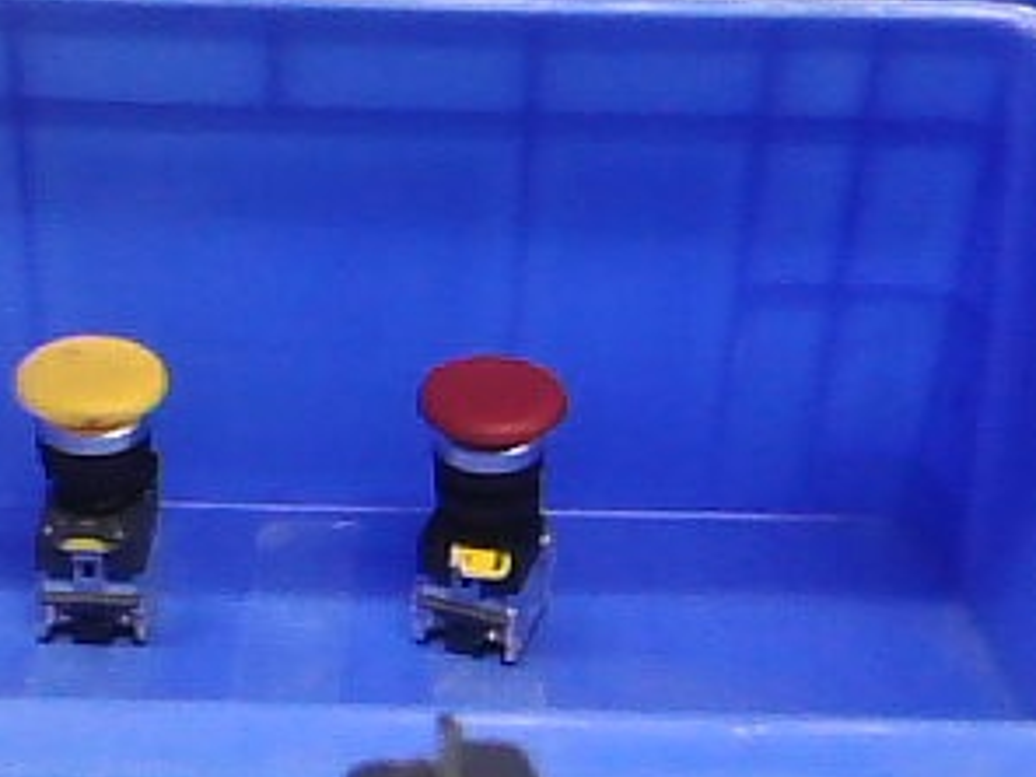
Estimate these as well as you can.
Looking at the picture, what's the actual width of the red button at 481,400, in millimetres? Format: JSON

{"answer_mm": 37}

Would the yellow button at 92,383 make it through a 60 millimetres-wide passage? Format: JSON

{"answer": true}

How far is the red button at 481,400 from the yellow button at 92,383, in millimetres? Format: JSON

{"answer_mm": 99}

